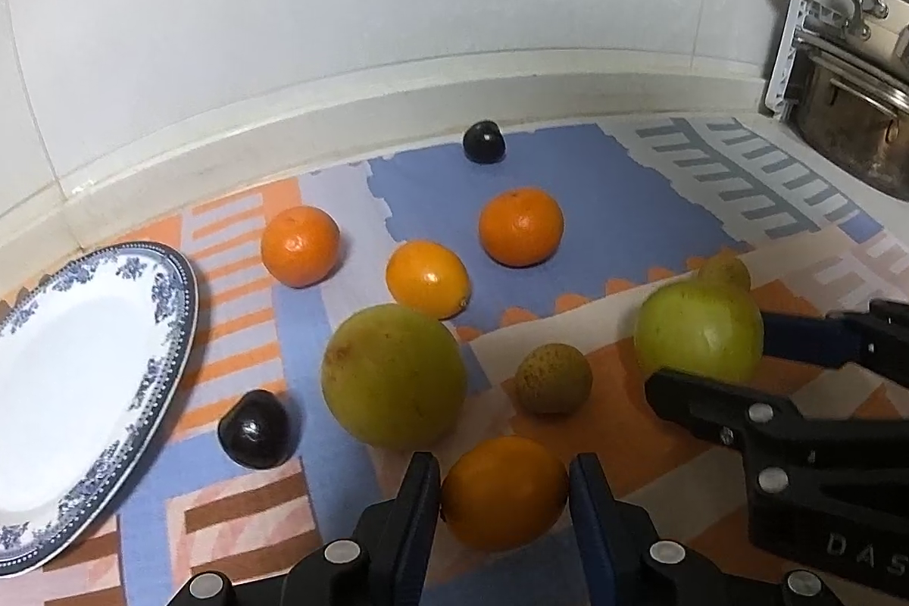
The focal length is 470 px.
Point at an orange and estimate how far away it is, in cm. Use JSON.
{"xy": [504, 492], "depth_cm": 11.0}
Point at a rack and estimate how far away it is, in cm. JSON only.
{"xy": [791, 57], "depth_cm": 38.2}
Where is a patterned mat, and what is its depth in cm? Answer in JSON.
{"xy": [585, 189], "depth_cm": 28.3}
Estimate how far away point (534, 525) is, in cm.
11.2
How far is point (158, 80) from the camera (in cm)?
21.1
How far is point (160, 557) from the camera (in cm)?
12.0
